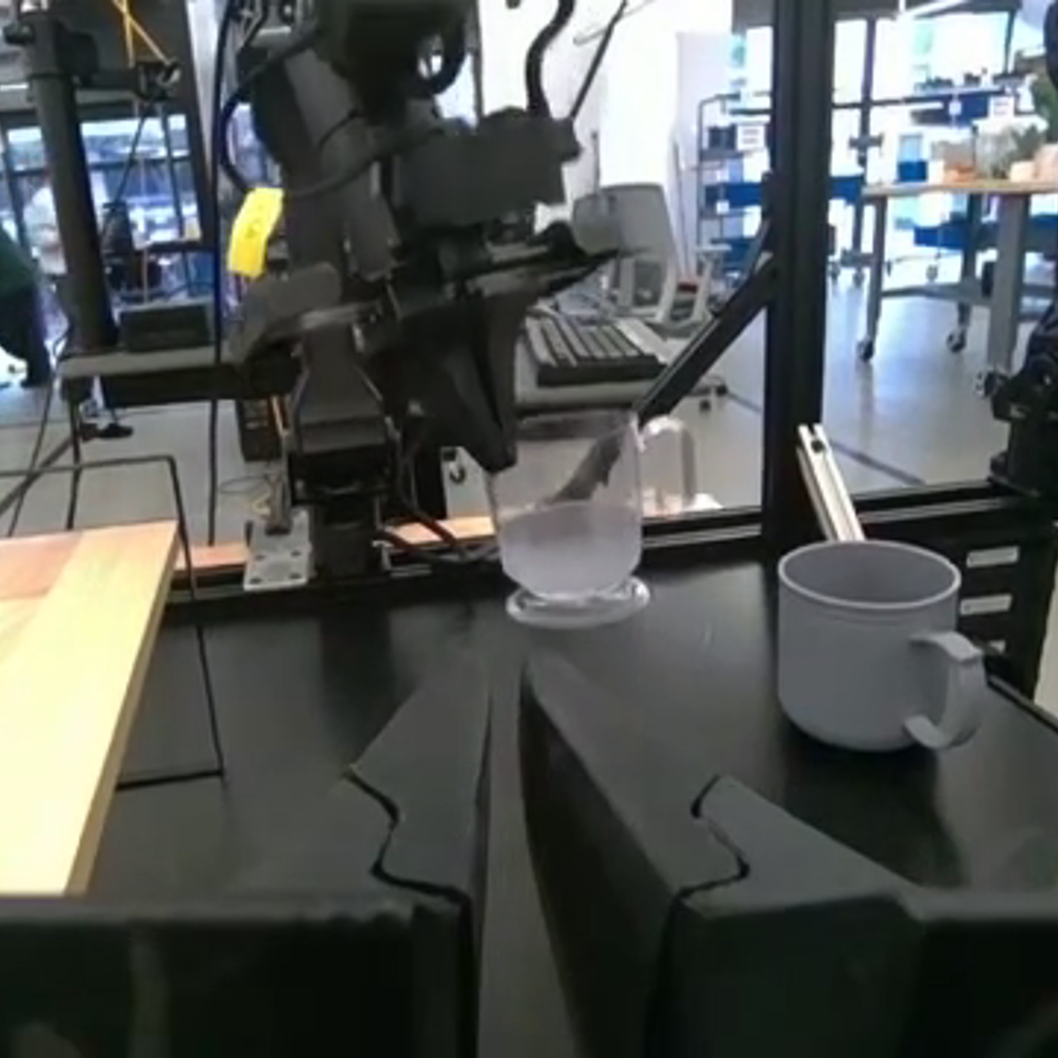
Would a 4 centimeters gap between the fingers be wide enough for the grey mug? No
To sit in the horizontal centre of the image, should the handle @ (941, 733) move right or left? Left
